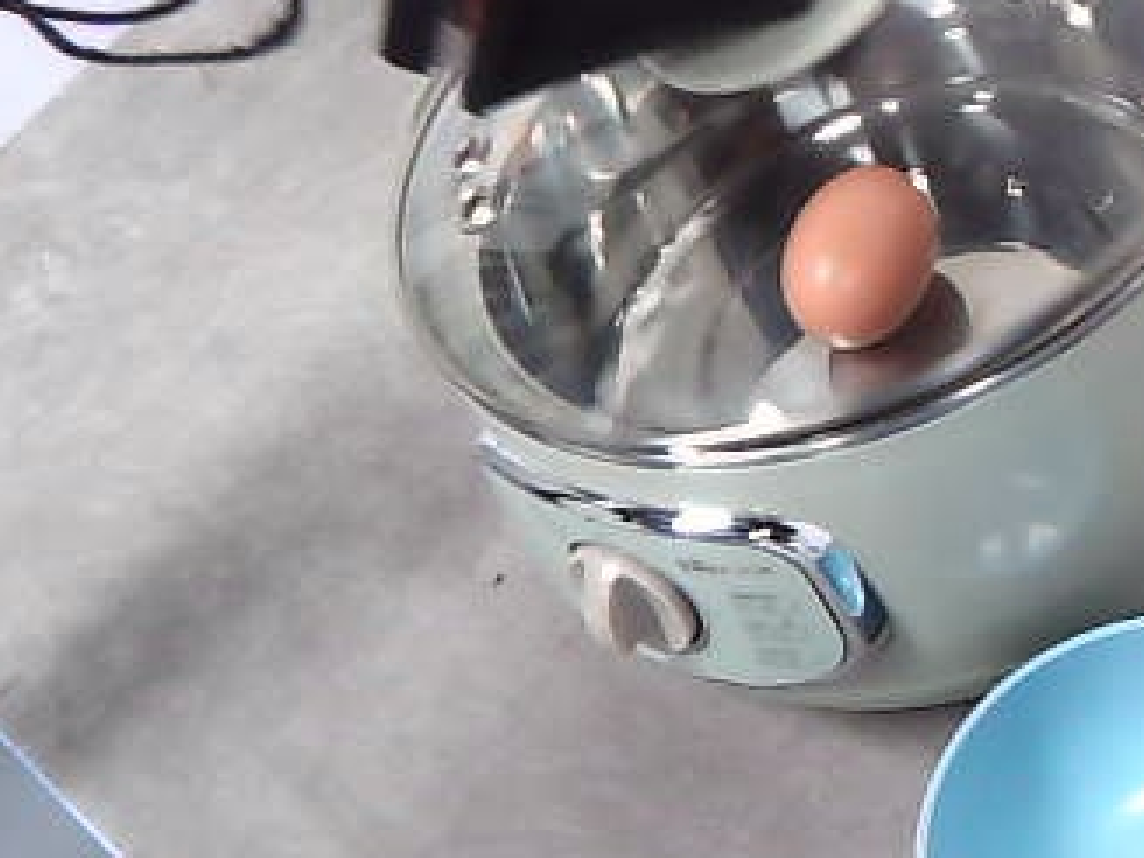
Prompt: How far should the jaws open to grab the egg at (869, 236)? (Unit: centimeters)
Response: 4.3cm

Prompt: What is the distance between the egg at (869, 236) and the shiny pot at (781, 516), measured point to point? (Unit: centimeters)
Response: 11.9cm

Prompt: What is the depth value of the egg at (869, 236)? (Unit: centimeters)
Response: 44.9cm

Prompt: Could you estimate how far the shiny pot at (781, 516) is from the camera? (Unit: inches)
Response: 14.5in

